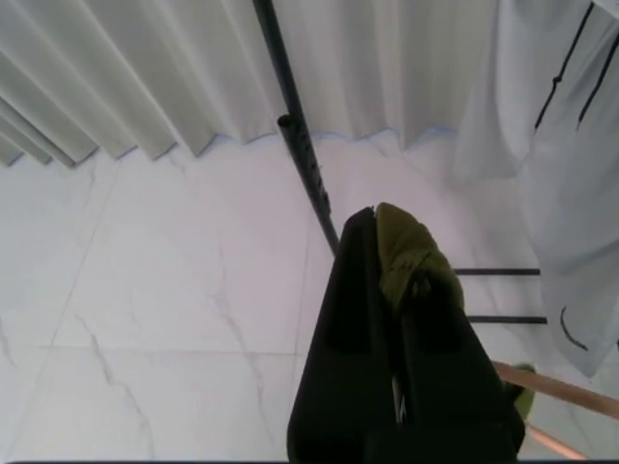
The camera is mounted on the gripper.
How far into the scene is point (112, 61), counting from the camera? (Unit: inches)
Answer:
53.4 in
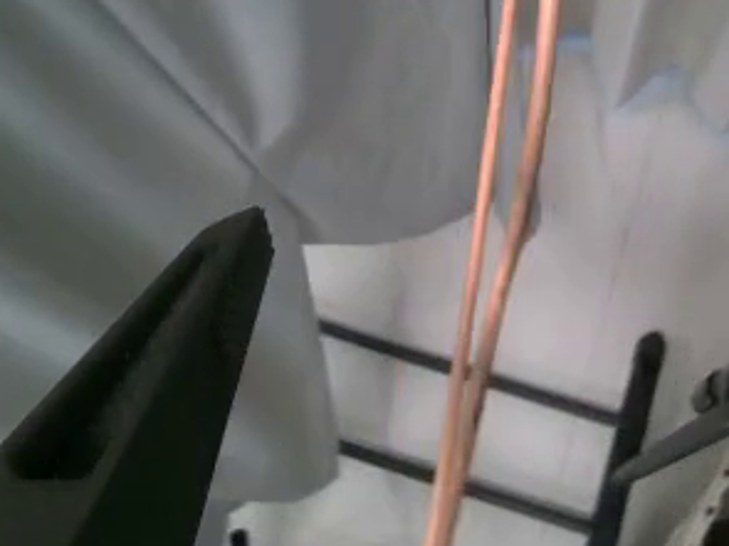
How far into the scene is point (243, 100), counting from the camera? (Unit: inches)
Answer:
15.8 in
